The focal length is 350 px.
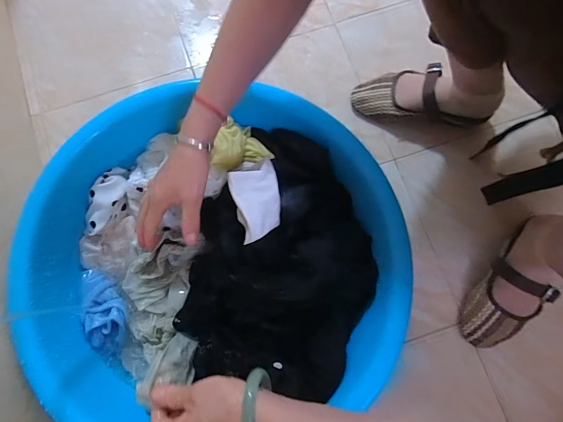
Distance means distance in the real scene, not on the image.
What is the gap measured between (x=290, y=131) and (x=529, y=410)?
1.766ft

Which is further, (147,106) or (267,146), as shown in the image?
(267,146)

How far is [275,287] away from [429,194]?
14.35 inches

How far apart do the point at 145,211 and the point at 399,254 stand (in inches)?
12.87

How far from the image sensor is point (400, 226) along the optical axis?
461 mm

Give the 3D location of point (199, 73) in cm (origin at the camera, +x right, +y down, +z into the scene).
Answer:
(-16.1, -26.8, 66.3)

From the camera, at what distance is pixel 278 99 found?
1.575 ft

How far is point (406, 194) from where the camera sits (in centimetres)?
63.6

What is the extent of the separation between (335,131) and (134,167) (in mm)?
303

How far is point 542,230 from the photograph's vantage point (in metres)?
0.55

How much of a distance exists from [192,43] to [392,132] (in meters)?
0.42

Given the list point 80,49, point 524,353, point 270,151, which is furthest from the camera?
point 80,49

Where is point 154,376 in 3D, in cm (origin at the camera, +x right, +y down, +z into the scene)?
(-13.9, 18.0, 36.4)

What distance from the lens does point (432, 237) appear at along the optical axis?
0.62m

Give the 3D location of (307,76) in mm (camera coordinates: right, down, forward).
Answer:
(46, -255, 660)

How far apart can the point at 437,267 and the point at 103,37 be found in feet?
2.48

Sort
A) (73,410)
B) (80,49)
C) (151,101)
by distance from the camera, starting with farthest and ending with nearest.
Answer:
1. (80,49)
2. (151,101)
3. (73,410)

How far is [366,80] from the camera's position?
0.69 meters

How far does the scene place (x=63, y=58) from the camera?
0.63 m

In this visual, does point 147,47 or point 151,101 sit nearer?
point 151,101

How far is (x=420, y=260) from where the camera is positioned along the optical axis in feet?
2.00

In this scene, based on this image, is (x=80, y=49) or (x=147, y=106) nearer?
(x=147, y=106)

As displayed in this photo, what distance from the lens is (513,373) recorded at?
0.56 m
